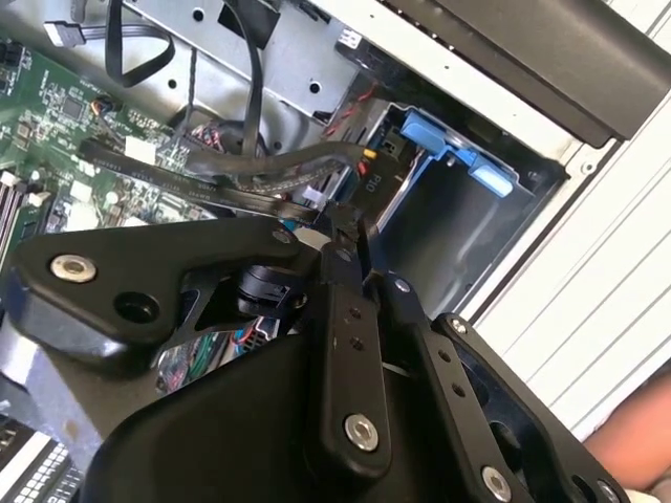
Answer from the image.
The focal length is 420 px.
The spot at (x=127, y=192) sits 297 millimeters from the camera.
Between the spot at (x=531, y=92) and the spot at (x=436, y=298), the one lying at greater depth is the spot at (x=436, y=298).
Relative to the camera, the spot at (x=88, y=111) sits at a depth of 277 millimeters.
